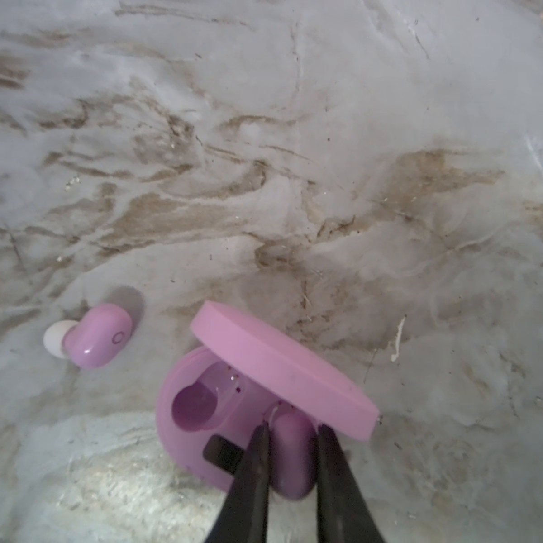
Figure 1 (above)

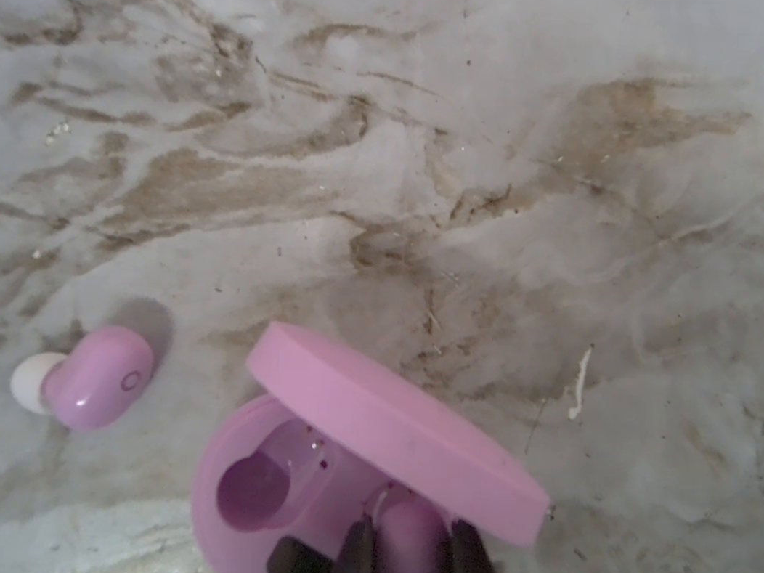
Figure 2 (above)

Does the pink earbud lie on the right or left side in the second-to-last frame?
left
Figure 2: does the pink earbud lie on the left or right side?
left
